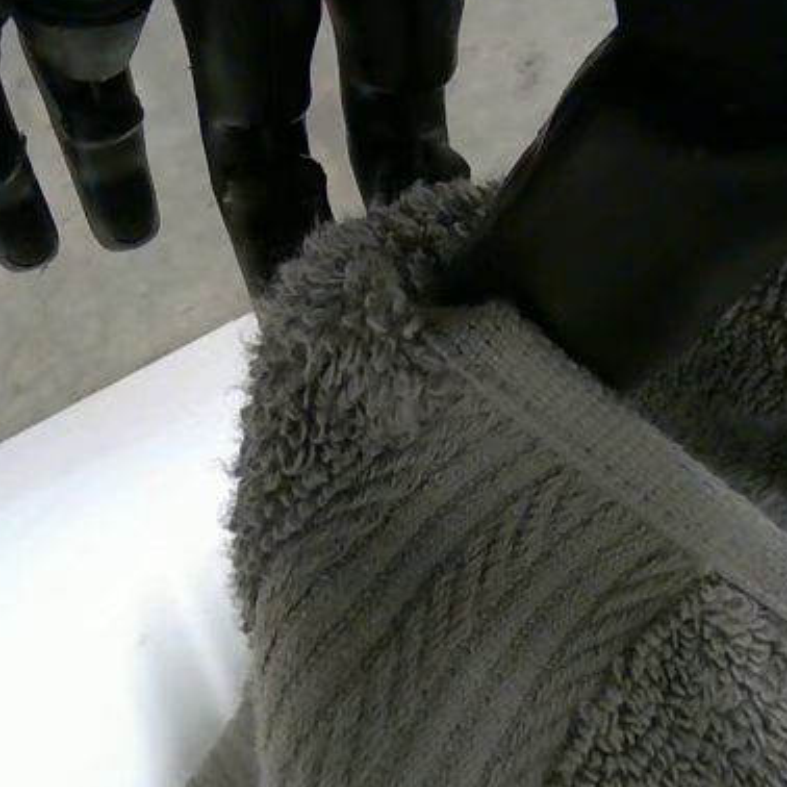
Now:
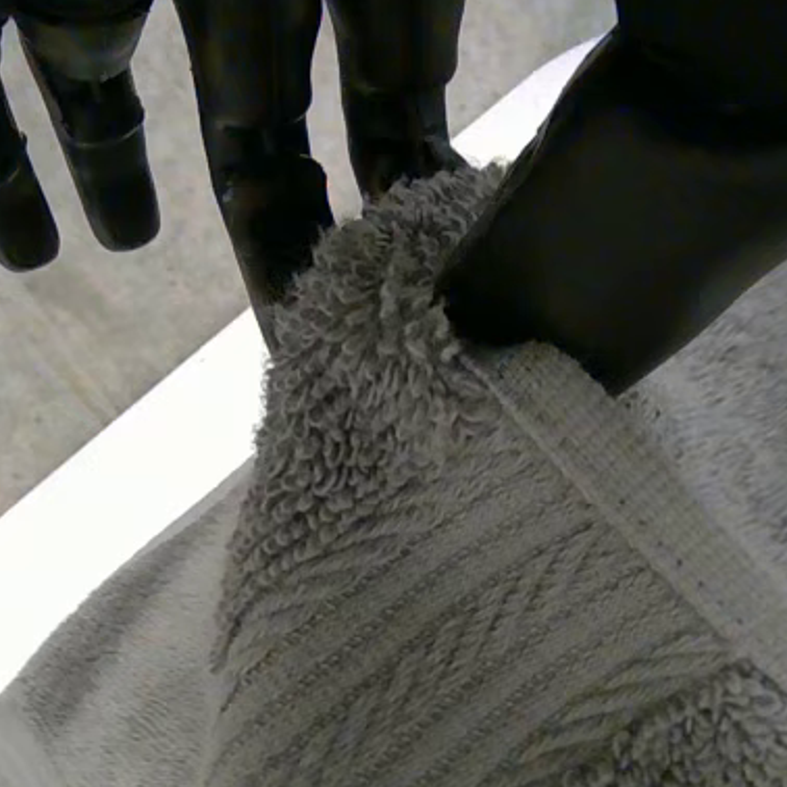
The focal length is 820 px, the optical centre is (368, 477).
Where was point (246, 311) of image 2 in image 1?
hidden
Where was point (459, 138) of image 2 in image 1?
hidden
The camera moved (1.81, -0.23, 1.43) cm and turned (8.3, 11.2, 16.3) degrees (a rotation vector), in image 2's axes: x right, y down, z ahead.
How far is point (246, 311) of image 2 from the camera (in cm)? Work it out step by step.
Same point in image 1: hidden, so can't triangulate
Estimated depth ≈ 71.5 cm
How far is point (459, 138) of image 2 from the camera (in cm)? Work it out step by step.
Same point in image 1: hidden, so can't triangulate
Estimated depth ≈ 83.8 cm
